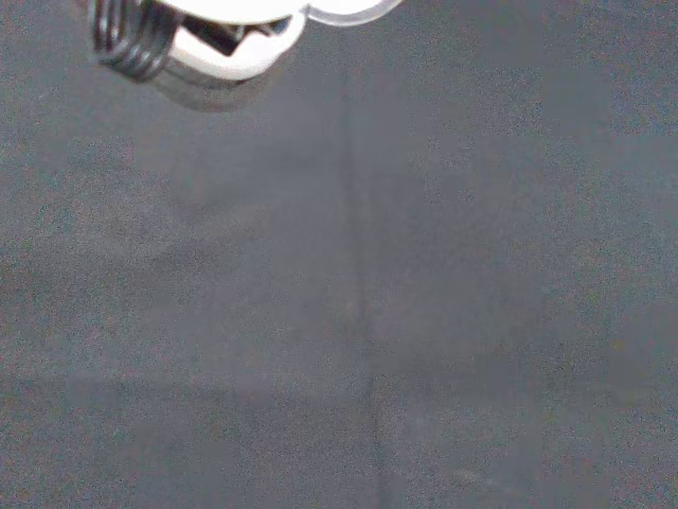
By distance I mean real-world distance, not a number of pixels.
Pixel (489,174) and pixel (554,328) sit about 11.8 centimetres from each other.
Pixel (513,425) and pixel (175,328) sit about 17.9 centimetres from each other.
Pixel (430,76) and pixel (73,455) sit about 35.3 centimetres from each other.
The camera is separated from pixel (513,425) by 33.7 centimetres.
Looking at pixel (489,174) and pixel (554,328), the camera sits closer to pixel (554,328).
Measured from the camera, pixel (430,76) is 48.6 centimetres away.
Seen from the camera, pixel (175,328) lies at a depth of 31.6 centimetres.
